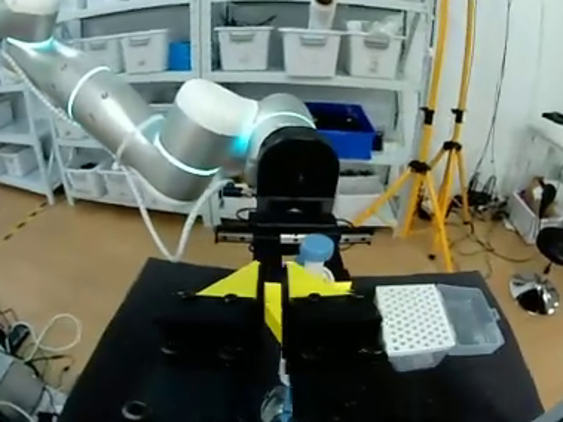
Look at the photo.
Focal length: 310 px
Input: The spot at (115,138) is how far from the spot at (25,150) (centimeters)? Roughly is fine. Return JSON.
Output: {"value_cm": 262}
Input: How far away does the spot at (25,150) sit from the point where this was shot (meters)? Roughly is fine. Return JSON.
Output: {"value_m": 2.04}
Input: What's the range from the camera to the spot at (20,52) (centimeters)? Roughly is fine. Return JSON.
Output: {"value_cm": 33}
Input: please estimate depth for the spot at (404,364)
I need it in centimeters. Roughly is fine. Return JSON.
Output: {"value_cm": 39}
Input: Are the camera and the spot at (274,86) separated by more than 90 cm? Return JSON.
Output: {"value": true}
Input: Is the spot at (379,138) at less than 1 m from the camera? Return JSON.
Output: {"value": false}
